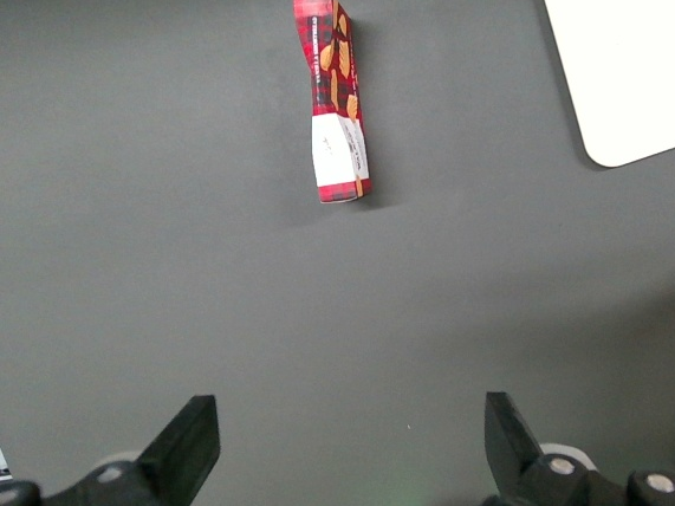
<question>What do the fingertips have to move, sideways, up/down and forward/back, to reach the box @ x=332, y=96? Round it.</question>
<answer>left: 4 centimetres, then up: 16 centimetres, then forward: 36 centimetres</answer>
